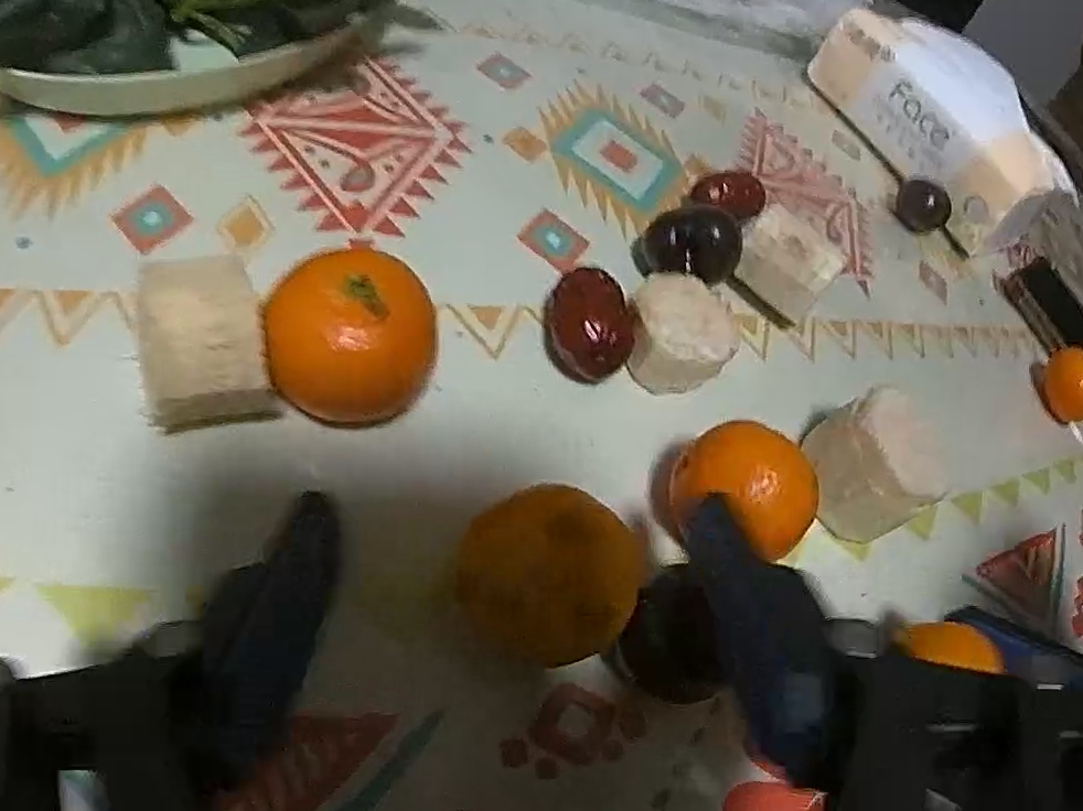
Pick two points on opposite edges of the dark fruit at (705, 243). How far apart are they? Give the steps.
Actual size ≈ 2.9 cm
Opposite edges: (644, 231), (740, 251)
Size in pixels = √((740 - 644)² + (251 - 231)²) = 98 px
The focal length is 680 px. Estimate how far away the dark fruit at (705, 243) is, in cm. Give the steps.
Distance = focal length · actual size / size in pixels = 680 · 2.9 / 98 = 20.1 cm
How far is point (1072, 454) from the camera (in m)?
0.228
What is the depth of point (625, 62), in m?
0.288
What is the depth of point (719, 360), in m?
0.167
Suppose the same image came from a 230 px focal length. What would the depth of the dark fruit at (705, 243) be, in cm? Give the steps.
Distance = focal length · actual size / size in pixels = 230 · 2.9 / 98 = 6.8 cm
